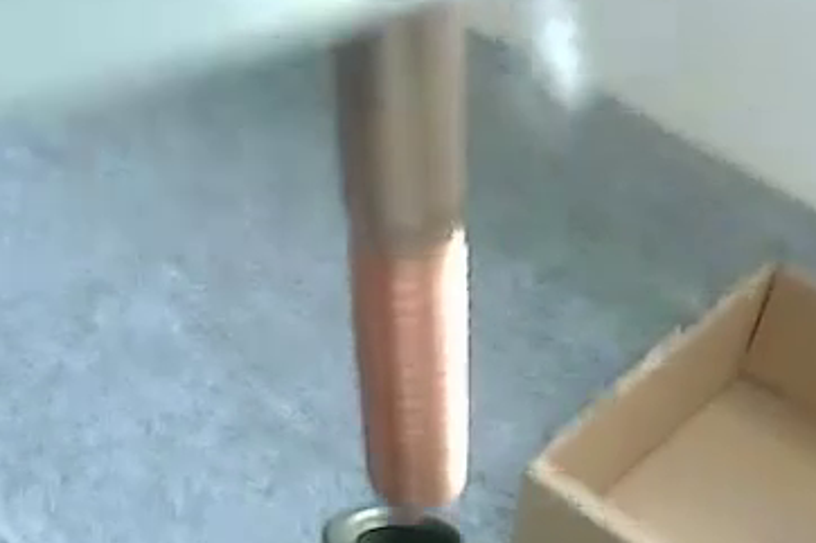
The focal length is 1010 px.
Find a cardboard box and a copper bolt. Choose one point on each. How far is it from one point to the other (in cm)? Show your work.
Cardboard box: pixel (697, 512), depth ~ 35.2 cm
Copper bolt: pixel (402, 73), depth ~ 7.1 cm
Difference across the image ~ 10.8 cm
Depth difference = 35.2 - 7.1 = 28.1 cm
Total distance = sqrt(difference across the image**2 + depth difference**2) = sqrt(10.8**2 + 28.1**2) = 30.1 cm
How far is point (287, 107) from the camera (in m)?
0.552
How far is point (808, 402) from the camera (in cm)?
38.8
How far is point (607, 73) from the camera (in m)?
0.580
